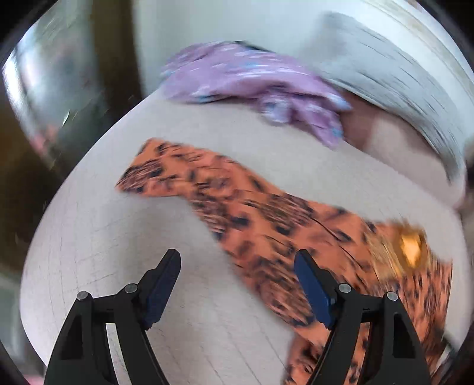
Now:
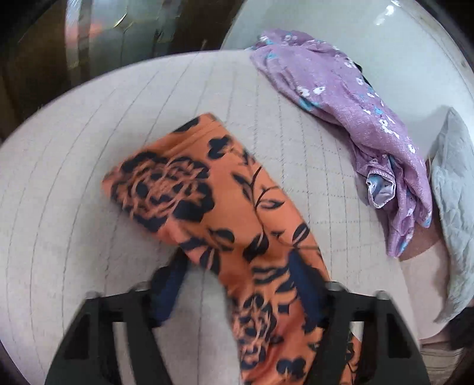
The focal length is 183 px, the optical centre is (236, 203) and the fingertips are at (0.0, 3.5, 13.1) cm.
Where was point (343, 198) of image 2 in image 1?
[254, 132]
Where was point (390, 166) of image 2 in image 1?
[277, 92]
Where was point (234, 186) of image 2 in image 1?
[175, 159]
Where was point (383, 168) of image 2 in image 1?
[269, 97]
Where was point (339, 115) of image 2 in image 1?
[222, 91]
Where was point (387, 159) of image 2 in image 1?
[272, 90]
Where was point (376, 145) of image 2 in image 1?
[258, 89]
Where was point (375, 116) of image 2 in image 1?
[246, 73]
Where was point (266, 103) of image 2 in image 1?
[179, 115]
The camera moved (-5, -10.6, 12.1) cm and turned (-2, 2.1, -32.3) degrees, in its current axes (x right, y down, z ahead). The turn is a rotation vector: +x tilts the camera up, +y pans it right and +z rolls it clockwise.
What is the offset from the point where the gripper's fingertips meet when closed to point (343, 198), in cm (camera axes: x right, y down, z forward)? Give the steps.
In image 1: (254, 132)
Lens distortion: too large to triangulate
Depth ≈ 20.7 cm
Right of the camera ≈ 13.9 cm
Down from the camera ≈ -0.6 cm
From the fingertips = (right, down, depth) − fingertips = (13.9, -0.6, 20.7) − (0.0, 3.5, 13.1) = (13.9, -4.1, 7.6) cm
If I closed now, would that point be between the fingertips? no
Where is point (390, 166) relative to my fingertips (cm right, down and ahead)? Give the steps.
In image 1: (277, 92)
Lens distortion: too large to triangulate
Depth ≈ 19.4 cm
Right of the camera ≈ 22.7 cm
Down from the camera ≈ -5.3 cm
From the fingertips = (right, down, depth) − fingertips = (22.7, -5.3, 19.4) − (0.0, 3.5, 13.1) = (22.7, -8.8, 6.3) cm
If I closed now, would that point be between the fingertips? no
